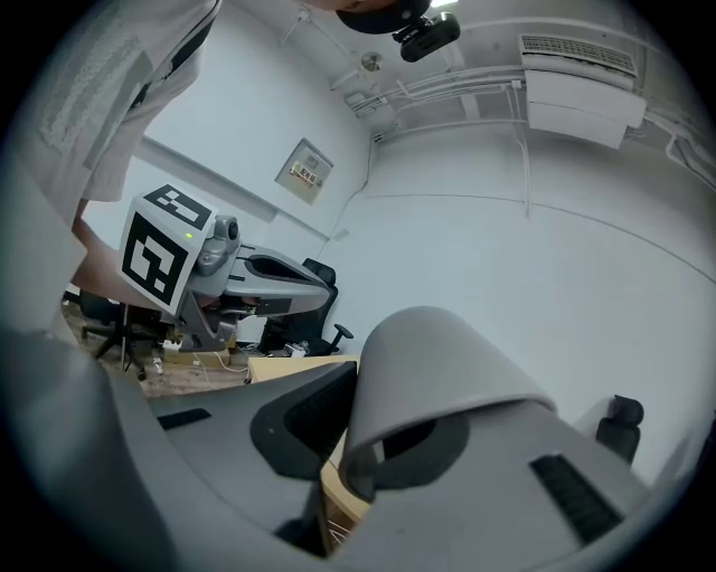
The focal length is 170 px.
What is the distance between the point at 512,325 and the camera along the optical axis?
0.743 meters

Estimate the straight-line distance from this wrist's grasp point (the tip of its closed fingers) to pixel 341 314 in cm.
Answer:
148.4

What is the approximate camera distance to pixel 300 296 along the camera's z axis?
0.536 feet

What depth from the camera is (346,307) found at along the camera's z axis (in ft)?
5.069

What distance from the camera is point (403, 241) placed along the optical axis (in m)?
1.349

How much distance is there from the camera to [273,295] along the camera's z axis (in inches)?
5.75

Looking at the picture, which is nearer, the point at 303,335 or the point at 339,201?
the point at 303,335

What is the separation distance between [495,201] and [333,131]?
5.368ft

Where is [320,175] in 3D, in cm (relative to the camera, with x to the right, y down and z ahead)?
(-38.3, -105.9, 147.6)

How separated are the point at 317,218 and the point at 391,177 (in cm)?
89.7

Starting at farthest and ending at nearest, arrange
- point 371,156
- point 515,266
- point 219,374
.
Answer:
1. point 371,156
2. point 219,374
3. point 515,266

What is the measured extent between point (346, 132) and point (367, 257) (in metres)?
1.421

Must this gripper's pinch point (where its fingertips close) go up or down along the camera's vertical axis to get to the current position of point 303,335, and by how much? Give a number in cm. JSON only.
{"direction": "down", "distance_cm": 34.1}

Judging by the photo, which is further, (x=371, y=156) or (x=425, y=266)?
(x=371, y=156)

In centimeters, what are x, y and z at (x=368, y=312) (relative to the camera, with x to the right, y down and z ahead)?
(7.5, 23.9, 138.2)

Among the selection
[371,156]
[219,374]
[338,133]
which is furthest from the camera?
[371,156]

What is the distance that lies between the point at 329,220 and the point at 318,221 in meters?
0.135

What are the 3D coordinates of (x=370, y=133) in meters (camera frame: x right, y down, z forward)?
(0.139, -1.842, 1.665)

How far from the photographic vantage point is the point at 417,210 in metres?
1.328

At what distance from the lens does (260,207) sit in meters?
1.251

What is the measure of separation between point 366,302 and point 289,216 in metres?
1.049

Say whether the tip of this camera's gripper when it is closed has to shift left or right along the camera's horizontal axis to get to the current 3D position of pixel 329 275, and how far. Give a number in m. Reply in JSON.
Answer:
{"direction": "left", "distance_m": 0.236}

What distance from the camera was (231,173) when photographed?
974 millimetres

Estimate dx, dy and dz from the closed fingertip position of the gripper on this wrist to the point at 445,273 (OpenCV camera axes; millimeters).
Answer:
(593, -123, 967)

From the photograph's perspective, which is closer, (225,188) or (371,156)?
(225,188)

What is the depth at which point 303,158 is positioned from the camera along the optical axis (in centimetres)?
130.6

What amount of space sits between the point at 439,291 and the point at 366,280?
63.1 cm
